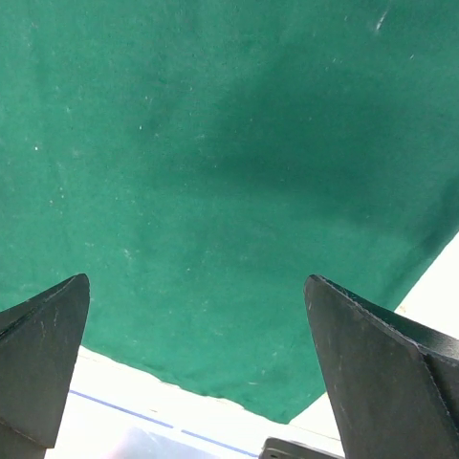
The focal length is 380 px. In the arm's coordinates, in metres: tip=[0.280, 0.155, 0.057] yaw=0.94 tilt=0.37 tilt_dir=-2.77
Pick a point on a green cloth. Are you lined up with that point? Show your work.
Green cloth: pixel (199, 155)
Going straight down, the gripper lands at: (224, 219)
Error right in the image ≈ -0.012 m
Error up in the image ≈ 0.033 m
Image right, in the arm's axes = (cos(yaw), sin(yaw)) = (cos(0.94), sin(0.94)) = (0.590, 0.808)
Image up, in the arm's axes = (-sin(yaw), cos(yaw)) = (-0.808, 0.590)
Move = error right * image right + error up * image up = -0.012 * (0.590, 0.808) + 0.033 * (-0.808, 0.590) = (-0.034, 0.010) m
Goal = tip + move = (0.280, 0.155) + (-0.034, 0.010) = (0.246, 0.165) m
Distance to move = sqrt((-0.034)^2 + 0.010^2) = 0.035 m
Lined up (within 0.02 m)? 0.035 >= 0.02, so no
